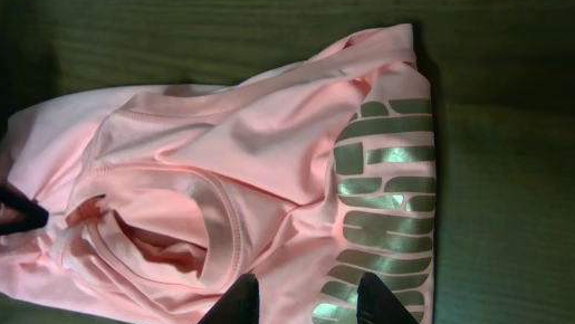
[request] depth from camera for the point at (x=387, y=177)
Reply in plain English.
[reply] Estimated at 19.2cm.
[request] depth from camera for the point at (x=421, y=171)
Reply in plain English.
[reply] Estimated at 18.9cm.
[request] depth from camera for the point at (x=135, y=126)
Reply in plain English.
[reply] Estimated at 27.4cm.
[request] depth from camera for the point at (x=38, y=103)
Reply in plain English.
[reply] Estimated at 36.1cm.
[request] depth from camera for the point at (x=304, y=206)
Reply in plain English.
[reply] Estimated at 22.2cm.
